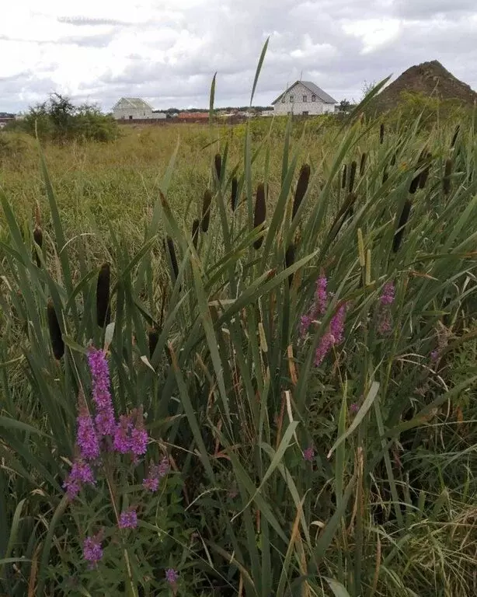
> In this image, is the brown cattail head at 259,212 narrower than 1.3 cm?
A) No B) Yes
A
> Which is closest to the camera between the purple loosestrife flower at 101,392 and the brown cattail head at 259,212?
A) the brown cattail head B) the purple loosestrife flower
B
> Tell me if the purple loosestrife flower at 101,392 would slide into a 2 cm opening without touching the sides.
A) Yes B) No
B
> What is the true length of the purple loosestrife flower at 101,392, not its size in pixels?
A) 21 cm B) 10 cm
A
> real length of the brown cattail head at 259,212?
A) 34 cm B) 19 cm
B
